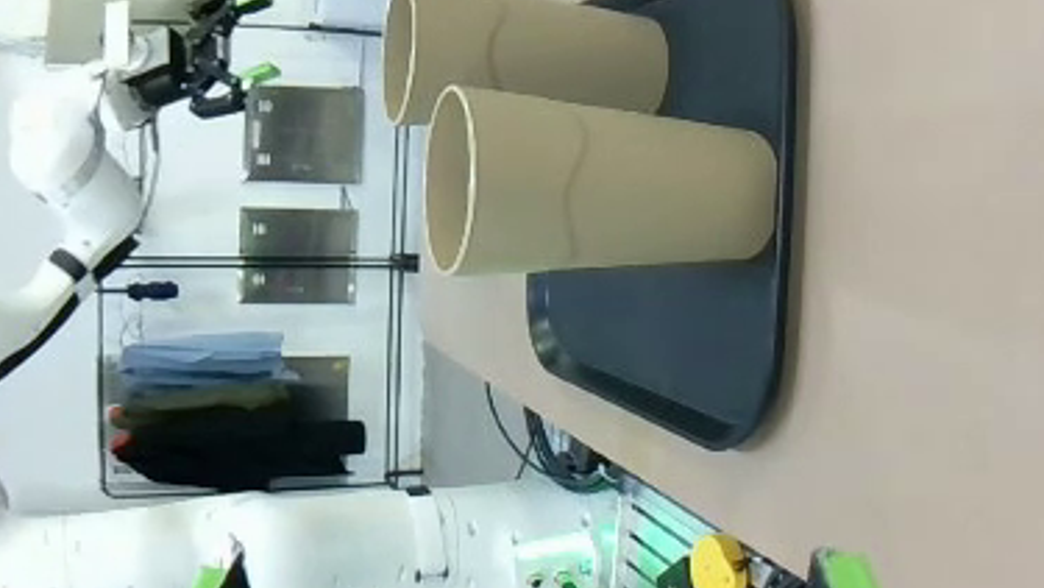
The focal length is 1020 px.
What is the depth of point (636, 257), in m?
0.472
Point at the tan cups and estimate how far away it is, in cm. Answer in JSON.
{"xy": [586, 190], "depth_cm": 43.6}
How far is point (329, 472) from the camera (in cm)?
425.0
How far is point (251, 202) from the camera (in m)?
4.291
